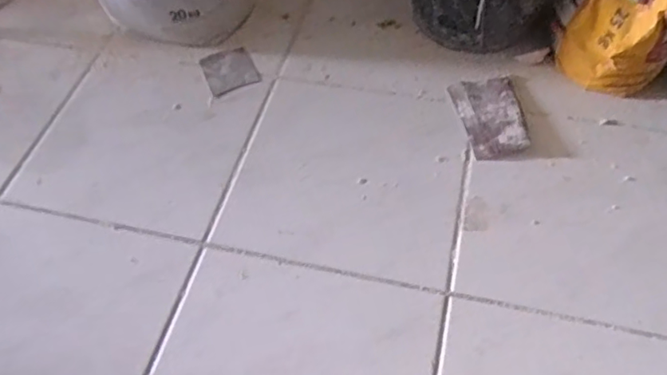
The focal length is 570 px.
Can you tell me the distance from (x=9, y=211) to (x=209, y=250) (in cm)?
28.0

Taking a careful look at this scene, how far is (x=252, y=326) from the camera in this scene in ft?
2.094

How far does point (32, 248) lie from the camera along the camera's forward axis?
706 mm

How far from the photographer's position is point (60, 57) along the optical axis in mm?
939

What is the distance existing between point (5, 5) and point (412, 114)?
751 millimetres

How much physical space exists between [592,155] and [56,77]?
816mm

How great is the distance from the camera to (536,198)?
71.9cm

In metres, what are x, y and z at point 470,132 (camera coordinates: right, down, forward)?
(0.188, -0.076, 0.780)

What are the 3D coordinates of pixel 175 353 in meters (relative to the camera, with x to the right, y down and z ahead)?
(-0.175, 0.184, 0.632)

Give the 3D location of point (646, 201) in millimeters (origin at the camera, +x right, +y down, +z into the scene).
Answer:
(389, 17, 706)

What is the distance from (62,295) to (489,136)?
22.49 inches

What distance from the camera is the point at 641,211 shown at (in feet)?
2.295

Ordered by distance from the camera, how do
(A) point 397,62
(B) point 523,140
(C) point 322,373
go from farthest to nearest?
(A) point 397,62 → (B) point 523,140 → (C) point 322,373

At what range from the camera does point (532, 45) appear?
872 mm

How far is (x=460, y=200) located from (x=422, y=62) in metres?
0.255

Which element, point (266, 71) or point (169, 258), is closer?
point (169, 258)

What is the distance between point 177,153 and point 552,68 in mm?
564

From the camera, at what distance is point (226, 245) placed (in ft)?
2.306

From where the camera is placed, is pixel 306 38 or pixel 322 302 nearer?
pixel 322 302

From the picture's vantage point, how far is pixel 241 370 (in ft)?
2.009

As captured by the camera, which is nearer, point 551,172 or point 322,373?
point 322,373

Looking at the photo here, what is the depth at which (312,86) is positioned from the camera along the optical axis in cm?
85.6

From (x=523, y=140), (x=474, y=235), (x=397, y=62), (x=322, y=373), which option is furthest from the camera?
(x=397, y=62)
